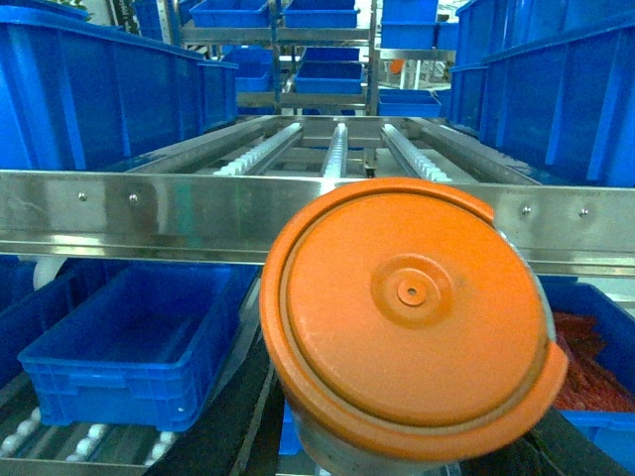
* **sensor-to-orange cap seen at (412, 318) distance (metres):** 0.063
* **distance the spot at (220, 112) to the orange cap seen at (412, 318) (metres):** 1.110
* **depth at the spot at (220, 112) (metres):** 1.066
